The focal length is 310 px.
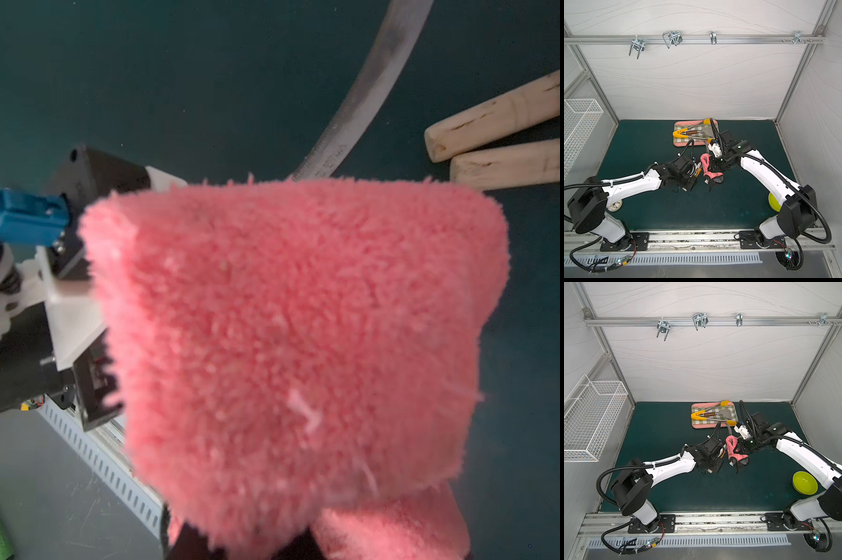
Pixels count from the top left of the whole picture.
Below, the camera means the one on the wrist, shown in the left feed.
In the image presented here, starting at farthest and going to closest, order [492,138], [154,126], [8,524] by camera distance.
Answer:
[8,524], [154,126], [492,138]

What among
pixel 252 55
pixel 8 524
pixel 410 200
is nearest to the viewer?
pixel 410 200

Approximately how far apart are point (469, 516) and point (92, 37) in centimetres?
56.6

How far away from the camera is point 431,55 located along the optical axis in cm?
23.7

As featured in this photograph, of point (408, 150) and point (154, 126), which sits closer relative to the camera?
point (408, 150)

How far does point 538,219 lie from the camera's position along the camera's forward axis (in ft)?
0.753

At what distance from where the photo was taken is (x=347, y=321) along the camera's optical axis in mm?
59

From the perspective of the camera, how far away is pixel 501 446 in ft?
0.814

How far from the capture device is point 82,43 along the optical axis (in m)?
0.345

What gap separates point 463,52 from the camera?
23.2 cm

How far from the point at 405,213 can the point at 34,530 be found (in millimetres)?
699

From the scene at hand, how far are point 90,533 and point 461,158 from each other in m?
0.588

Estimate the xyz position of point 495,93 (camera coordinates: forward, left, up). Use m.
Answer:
(0.229, -0.141, 0.116)

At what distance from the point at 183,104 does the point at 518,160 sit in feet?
0.904

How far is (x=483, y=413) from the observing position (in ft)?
0.819

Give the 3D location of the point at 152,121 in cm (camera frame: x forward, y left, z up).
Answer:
(31.9, 13.7, 15.9)

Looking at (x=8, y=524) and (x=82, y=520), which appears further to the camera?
(x=8, y=524)

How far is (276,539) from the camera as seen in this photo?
60 millimetres

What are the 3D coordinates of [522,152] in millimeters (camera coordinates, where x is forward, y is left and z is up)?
(209, -143, 71)

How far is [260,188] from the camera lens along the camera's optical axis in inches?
2.53

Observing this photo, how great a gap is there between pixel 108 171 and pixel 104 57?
35.9 cm

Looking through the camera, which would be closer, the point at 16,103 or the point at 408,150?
the point at 408,150

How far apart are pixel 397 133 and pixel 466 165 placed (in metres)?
0.057
